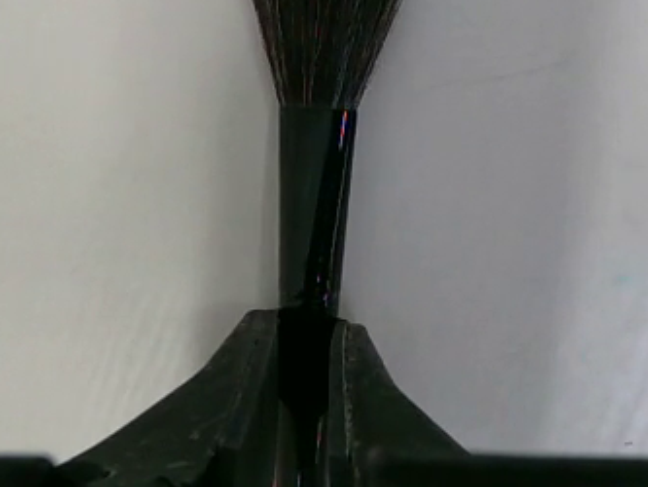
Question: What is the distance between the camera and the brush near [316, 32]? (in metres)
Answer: 0.133 meters

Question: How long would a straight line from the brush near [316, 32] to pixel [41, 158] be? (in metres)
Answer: 0.060 meters

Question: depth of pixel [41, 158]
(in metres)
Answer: 0.150 meters

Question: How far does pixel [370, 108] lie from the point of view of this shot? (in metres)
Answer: 0.144 meters

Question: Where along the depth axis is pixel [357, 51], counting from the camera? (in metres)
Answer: 0.134 meters

